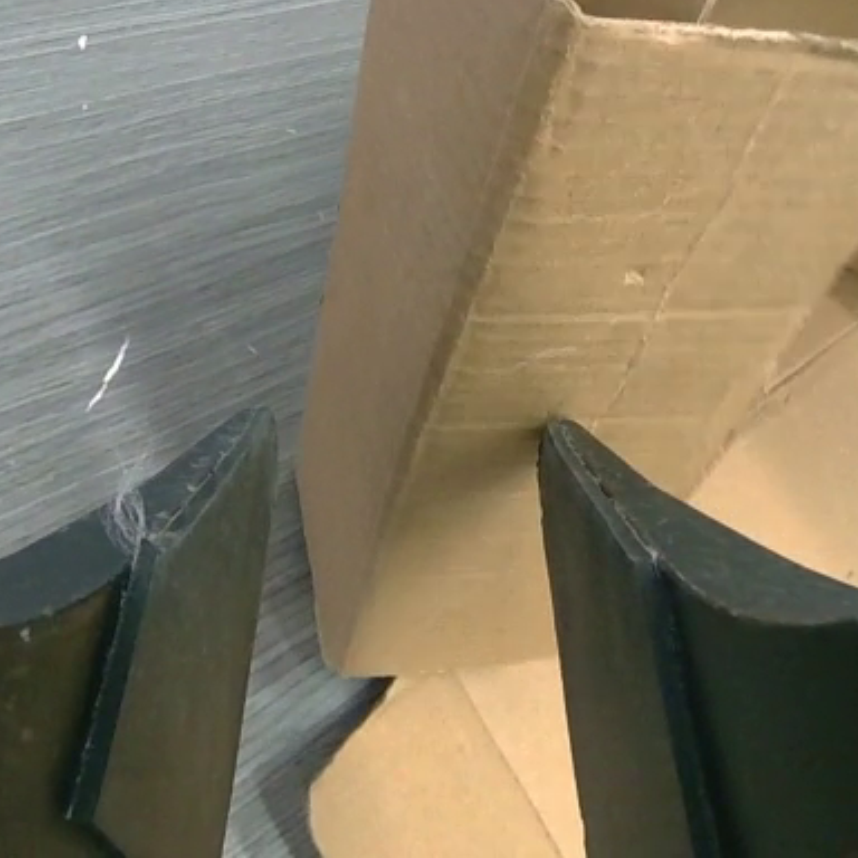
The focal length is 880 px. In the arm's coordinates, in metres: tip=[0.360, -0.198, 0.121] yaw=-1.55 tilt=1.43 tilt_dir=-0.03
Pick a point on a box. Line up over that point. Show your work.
Box: pixel (666, 65)
Going straight down, the gripper lands at: (399, 425)
Gap right in the picture ≈ 0.003 m
Gap up in the picture ≈ 0.012 m
Picture right, in the arm's axes = (cos(yaw), sin(yaw)) = (cos(-1.55), sin(-1.55)) = (0.021, -1.000)
Picture up, in the arm's axes = (-sin(yaw), cos(yaw)) = (1.000, 0.021)
Move = gap right * picture right + gap up * picture up = 0.003 * (0.021, -1.000) + 0.012 * (1.000, 0.021) = (0.012, -0.003) m
New position = tip + move = (0.360, -0.198) + (0.012, -0.003) = (0.372, -0.201) m
Distance to move = sqrt(0.012^2 + (-0.003)^2) = 0.012 m
Already lined up (within 0.02 m)? 0.012 < 0.02, so yes
